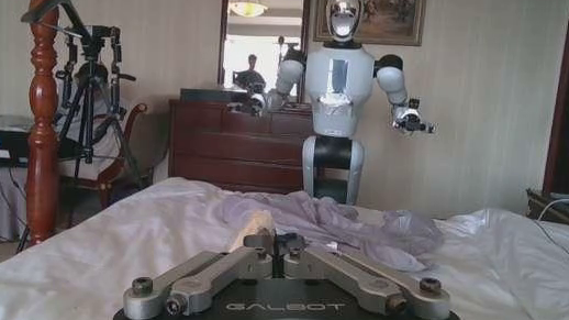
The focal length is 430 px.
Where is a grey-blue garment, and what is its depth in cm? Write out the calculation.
Position in the image: (406, 235)
Endpoints: (229, 196), (435, 248)
Size in the image = √((435 - 229)² + (248 - 196)²) = 212 px
True size ≈ 58.7 cm
Depth = focal length · true size / size in the image = 430 · 58.7 / 212 = 119.1 cm
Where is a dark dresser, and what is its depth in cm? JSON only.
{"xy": [236, 151], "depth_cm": 310.5}
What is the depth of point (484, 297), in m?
0.873
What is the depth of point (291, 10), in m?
3.325
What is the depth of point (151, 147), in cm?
325.3
